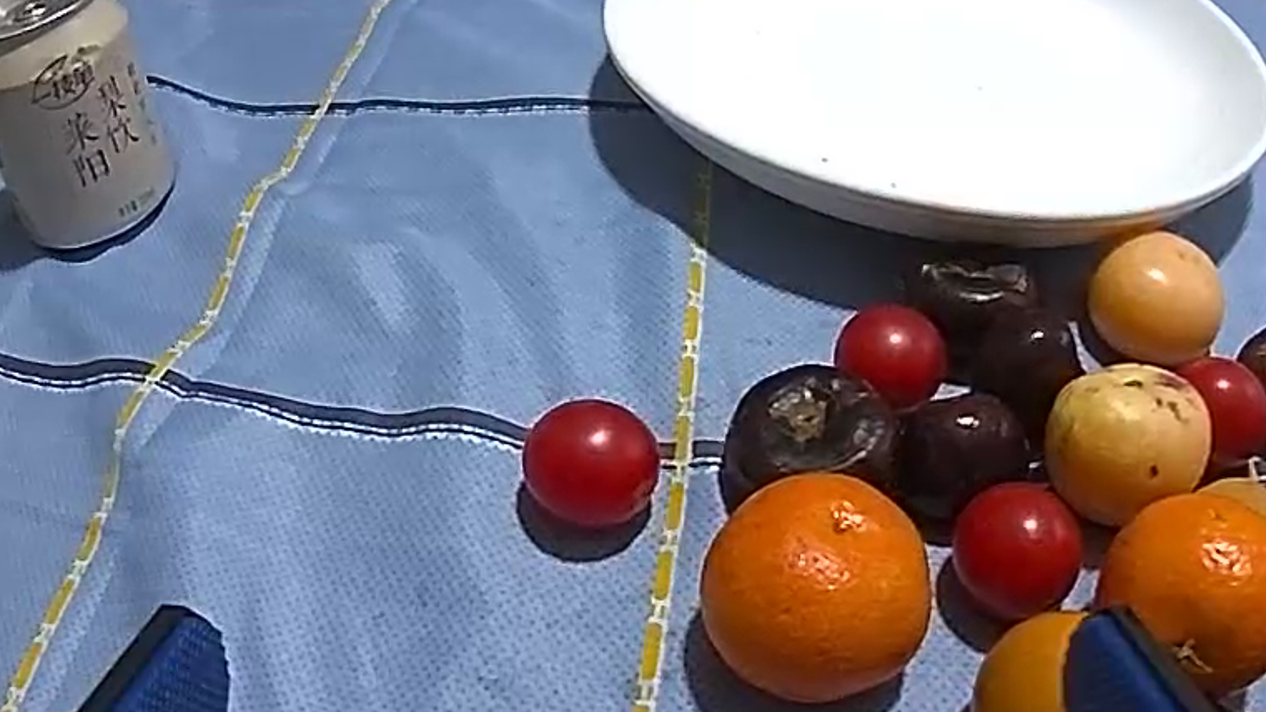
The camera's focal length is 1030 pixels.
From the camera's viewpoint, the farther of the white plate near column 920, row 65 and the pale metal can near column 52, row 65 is the white plate.
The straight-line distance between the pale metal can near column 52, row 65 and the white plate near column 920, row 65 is 32.2 cm.
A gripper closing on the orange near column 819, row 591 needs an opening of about 4.5 cm.
